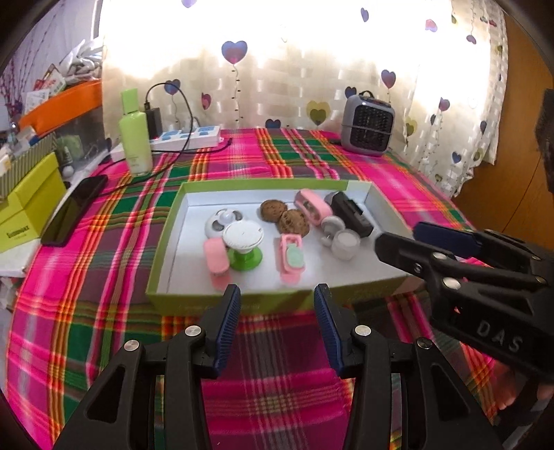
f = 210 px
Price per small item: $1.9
**Question:** What's the straight distance from the green bottle at (135, 133) over to the green-rimmed white tray at (384, 204), in centimeters? A rough figure will do.
**Answer:** 37 centimeters.

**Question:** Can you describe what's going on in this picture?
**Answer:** A shallow tray of small pink, white, black and brown items sits on a table covered with a colourful plaid cloth. Black gripper parts reach in from the right and the bottom, and a pale curtain with hearts hangs behind. Around the tray are a green bottle, a dark flat device and a grey boxy object with a handle.

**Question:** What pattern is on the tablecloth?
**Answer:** It has a multicoloured plaid pattern.

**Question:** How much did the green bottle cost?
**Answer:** I can't tell from the photo.

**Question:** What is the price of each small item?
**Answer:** Each small item costs $1.9.

